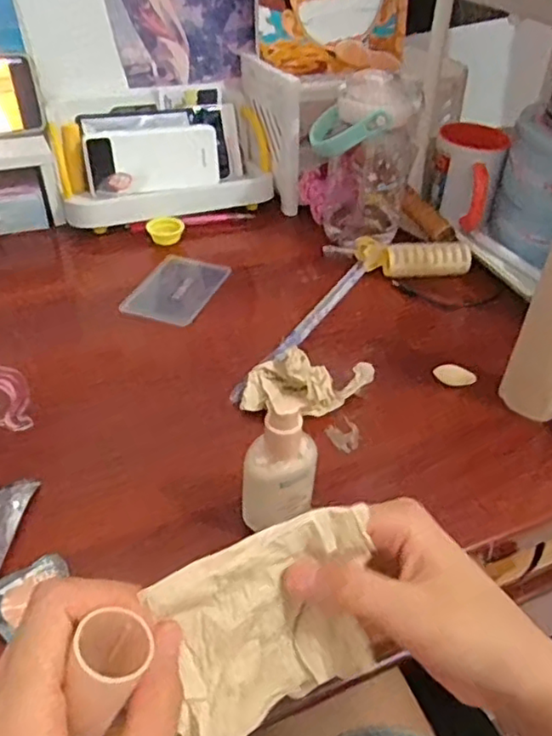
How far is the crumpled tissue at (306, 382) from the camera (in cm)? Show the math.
Opposite edges: (248, 373), (371, 383)
Actual size ≈ 9.4 cm
Size in the image = √((371 − 248)² + (383 − 373)²) = 123 px
Focal length ≈ 620 px
Depth = focal length × actual size / size in the image = 620 × 9.4 / 123 = 47.4 cm
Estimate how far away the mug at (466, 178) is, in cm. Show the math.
Opposite edges: (489, 126), (456, 231)
Actual size ≈ 12.5 cm
Size in the image = √((489 − 456)² + (231 − 126)²) = 110 px
Depth = focal length × actual size / size in the image = 620 × 12.5 / 110 = 70.5 cm
